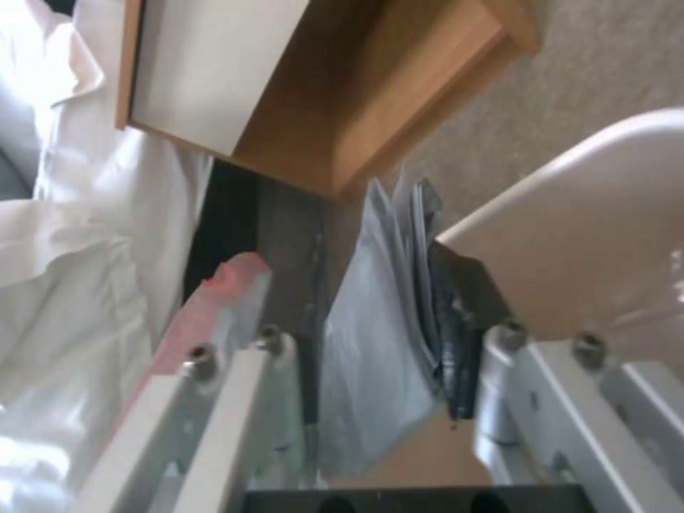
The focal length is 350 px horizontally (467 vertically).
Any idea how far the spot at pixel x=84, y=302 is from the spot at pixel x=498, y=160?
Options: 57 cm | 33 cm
57 cm
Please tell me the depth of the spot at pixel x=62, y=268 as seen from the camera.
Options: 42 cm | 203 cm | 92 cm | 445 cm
42 cm
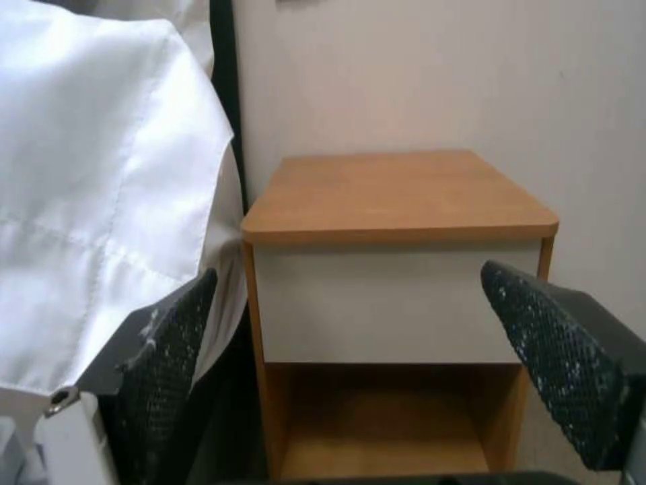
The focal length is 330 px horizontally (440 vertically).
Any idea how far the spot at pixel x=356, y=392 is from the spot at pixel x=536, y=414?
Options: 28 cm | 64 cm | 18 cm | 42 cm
42 cm
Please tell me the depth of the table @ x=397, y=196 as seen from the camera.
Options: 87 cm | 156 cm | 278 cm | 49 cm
49 cm
